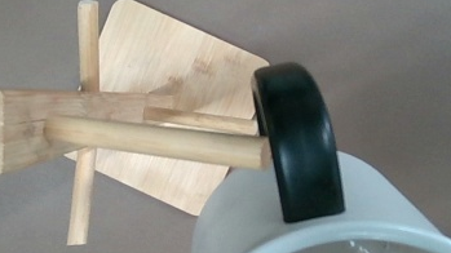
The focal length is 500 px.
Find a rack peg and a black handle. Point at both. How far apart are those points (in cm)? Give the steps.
Rack peg: at (154, 141), depth: about 15.6 cm
Black handle: at (301, 138), depth: about 12.9 cm
Offset across the image: about 4.1 cm
Depth offset = 15.6 - 12.9 = 2.7 cm
Distance = sqrt(offset across the image^2 + depth offset^2) = sqrt(4.1^2 + 2.7^2) = 4.9 cm
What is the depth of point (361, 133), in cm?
47.1
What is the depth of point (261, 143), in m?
0.145
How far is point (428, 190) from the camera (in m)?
0.473
